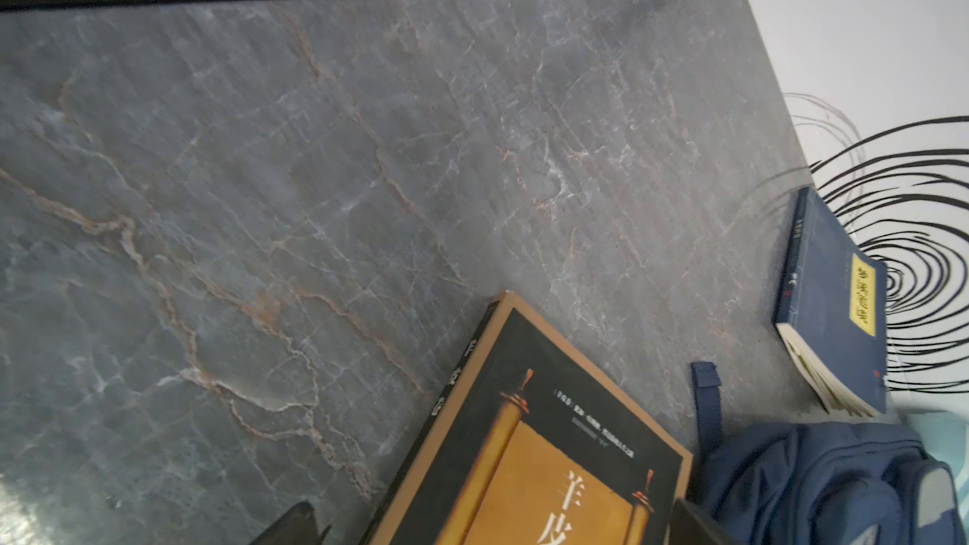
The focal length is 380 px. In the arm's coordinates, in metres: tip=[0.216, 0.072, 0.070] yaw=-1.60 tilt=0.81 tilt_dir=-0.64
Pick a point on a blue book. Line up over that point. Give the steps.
Blue book: pixel (833, 287)
Going straight down, the gripper lands at: (413, 473)
Error right in the picture ≈ 0.427 m
Error up in the picture ≈ 0.112 m
Picture right, in the arm's axes = (cos(yaw), sin(yaw)) = (cos(-1.60), sin(-1.60)) = (-0.029, -1.000)
Picture up, in the arm's axes = (-sin(yaw), cos(yaw)) = (1.000, -0.029)
Move = error right × picture right + error up × picture up = 0.427 × (-0.029, -1.000) + 0.112 × (1.000, -0.029) = (0.100, -0.430) m
Target = tip + move = (0.216, 0.072) + (0.100, -0.430) = (0.316, -0.358) m
Distance to move = √(0.100² + (-0.430)²) = 0.441 m
Lined up to begin with (within 0.02 m)? 0.441 ≥ 0.02, so no
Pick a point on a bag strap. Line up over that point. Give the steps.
Bag strap: pixel (706, 378)
Going straight down, the gripper lands at: (413, 473)
Error right in the picture ≈ 0.213 m
Error up in the picture ≈ 0.030 m
Picture right, in the arm's axes = (cos(yaw), sin(yaw)) = (cos(-1.60), sin(-1.60)) = (-0.029, -1.000)
Picture up, in the arm's axes = (-sin(yaw), cos(yaw)) = (1.000, -0.029)
Move = error right × picture right + error up × picture up = 0.213 × (-0.029, -1.000) + 0.030 × (1.000, -0.029) = (0.024, -0.214) m
Target = tip + move = (0.216, 0.072) + (0.024, -0.214) = (0.240, -0.142) m
Distance to move = √(0.024² + (-0.214)²) = 0.215 m
Lined up to begin with (within 0.02 m)? 0.215 ≥ 0.02, so no
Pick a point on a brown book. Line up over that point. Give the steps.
Brown book: pixel (515, 540)
Going straight down, the gripper lands at: (413, 473)
Error right in the picture ≈ 0.045 m
Error up in the picture ≈ -0.030 m
Picture right, in the arm's axes = (cos(yaw), sin(yaw)) = (cos(-1.60), sin(-1.60)) = (-0.029, -1.000)
Picture up, in the arm's axes = (-sin(yaw), cos(yaw)) = (1.000, -0.029)
Move = error right × picture right + error up × picture up = 0.045 × (-0.029, -1.000) + (-0.030) × (1.000, -0.029) = (-0.031, -0.044) m
Target = tip + move = (0.216, 0.072) + (-0.031, -0.044) = (0.185, 0.028) m
Distance to move = √((-0.031)² + (-0.044)²) = 0.054 m
Lined up to begin with (within 0.02 m)? 0.054 ≥ 0.02, so no
